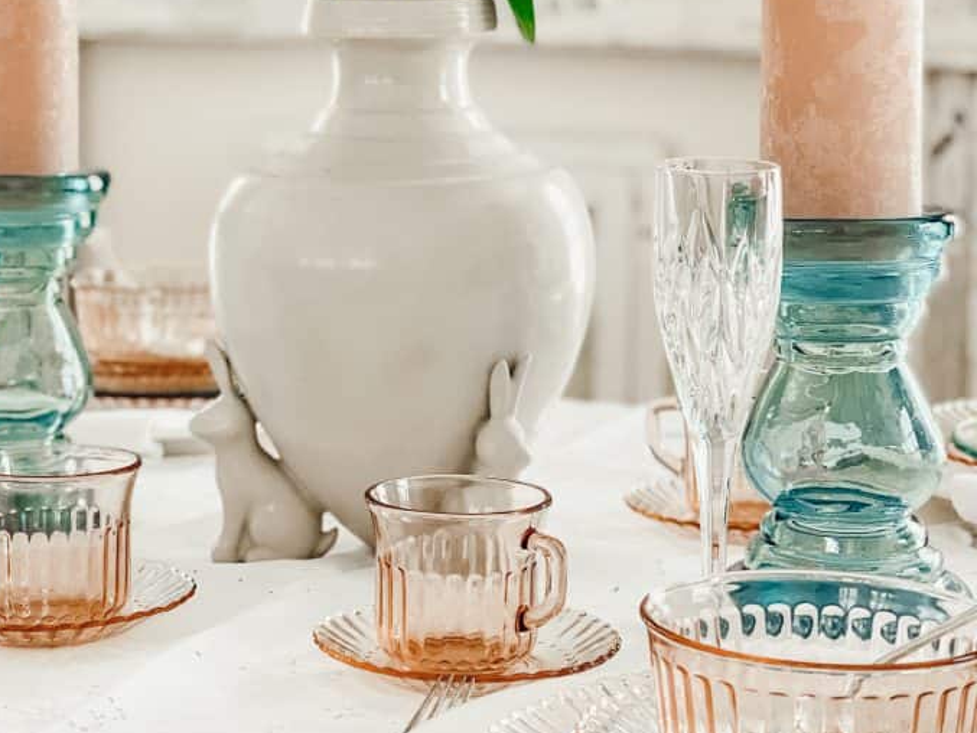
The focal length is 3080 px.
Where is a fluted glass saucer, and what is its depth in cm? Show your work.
Location: (540, 663)
Edge pixels: (315, 642), (616, 648)
Size in the image = √((616 - 315)² + (648 - 642)²) = 301 px
Actual size ≈ 14.2 cm
Depth = focal length · actual size / size in the image = 3080 · 14.2 / 301 = 145.3 cm
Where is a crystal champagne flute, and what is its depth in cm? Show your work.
Location: (716, 312)
Edge pixels: (713, 575), (719, 160)
Size in the image = √((719 - 713)² + (575 - 160)²) = 415 px
Actual size ≈ 19.4 cm
Depth = focal length · actual size / size in the image = 3080 · 19.4 / 415 = 144.0 cm
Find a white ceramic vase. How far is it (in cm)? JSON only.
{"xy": [399, 266], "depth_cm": 158.0}
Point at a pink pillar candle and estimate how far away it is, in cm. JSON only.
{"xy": [844, 64], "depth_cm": 158.8}
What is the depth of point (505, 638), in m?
1.43
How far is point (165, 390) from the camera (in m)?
2.02
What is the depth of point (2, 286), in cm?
172.2
